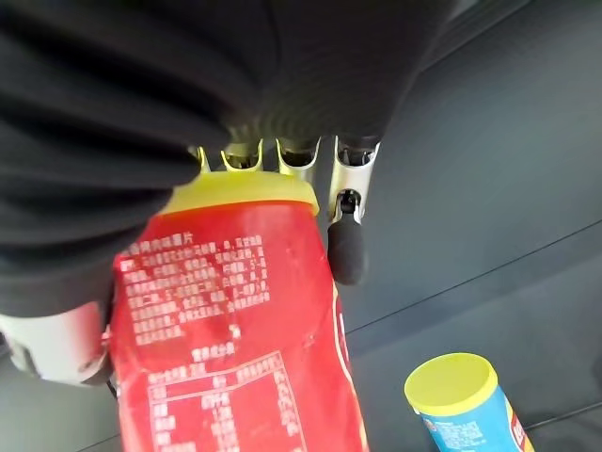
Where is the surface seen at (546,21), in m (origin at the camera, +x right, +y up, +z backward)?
(0.291, 0.244, -0.320)

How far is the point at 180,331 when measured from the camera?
0.086m

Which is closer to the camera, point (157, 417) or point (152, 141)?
point (152, 141)

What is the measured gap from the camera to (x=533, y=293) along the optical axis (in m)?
0.364

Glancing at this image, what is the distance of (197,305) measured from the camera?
88 millimetres

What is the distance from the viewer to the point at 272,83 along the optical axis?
6.5 centimetres

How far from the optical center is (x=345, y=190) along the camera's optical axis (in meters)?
0.141

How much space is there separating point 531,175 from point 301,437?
0.410 meters

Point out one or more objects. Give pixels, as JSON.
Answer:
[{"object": "blue canister", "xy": [466, 405]}]

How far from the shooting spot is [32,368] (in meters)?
0.080

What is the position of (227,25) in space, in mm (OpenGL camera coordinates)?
(-9, 34, -47)

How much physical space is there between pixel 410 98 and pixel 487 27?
0.102 m

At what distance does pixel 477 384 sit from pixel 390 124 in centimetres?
31.4

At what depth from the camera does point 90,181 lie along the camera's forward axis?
49mm

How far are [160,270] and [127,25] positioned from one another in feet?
0.206

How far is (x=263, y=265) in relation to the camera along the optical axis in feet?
0.307

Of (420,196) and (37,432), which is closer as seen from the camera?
(420,196)
